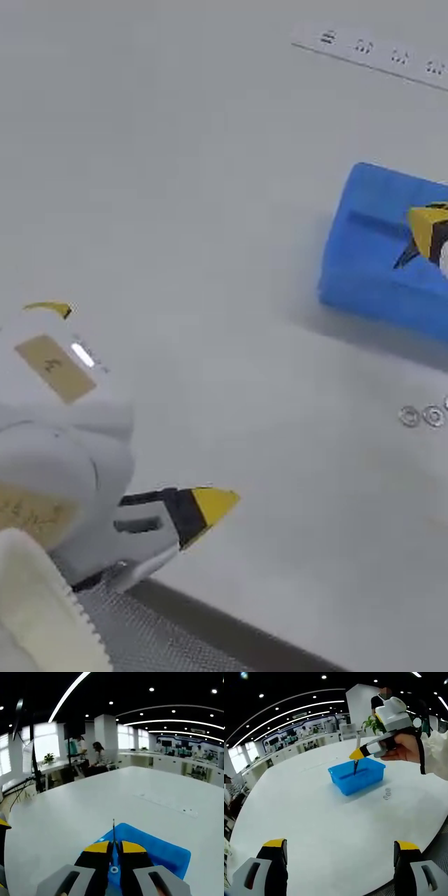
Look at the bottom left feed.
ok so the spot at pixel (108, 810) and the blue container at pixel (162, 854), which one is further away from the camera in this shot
The spot at pixel (108, 810).
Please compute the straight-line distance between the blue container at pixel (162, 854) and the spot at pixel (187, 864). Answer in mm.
64 millimetres.
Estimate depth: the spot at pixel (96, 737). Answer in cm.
409.1 centimetres.
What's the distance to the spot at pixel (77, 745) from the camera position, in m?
1.634 metres.
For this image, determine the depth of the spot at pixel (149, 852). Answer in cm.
17.2 centimetres.
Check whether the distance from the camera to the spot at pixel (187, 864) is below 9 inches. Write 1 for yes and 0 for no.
1
